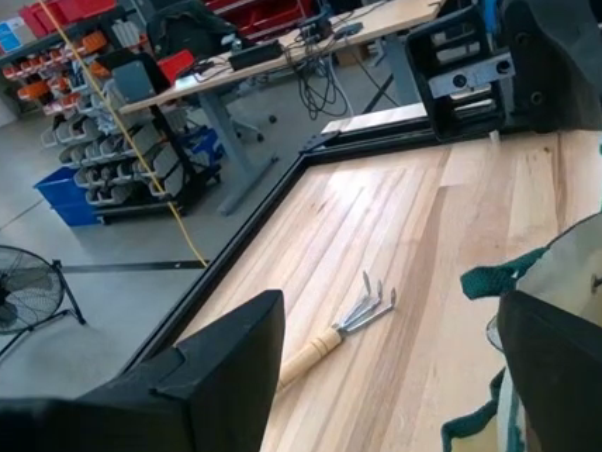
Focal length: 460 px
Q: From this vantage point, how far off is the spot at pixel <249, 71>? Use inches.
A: 83.5 in
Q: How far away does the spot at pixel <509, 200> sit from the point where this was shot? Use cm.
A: 46.9 cm
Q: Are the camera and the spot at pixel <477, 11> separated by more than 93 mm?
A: Yep
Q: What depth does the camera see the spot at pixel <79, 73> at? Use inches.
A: 102.3 in
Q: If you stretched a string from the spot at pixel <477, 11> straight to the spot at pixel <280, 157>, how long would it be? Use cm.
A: 302.5 cm
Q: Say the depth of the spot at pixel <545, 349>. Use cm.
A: 8.0 cm
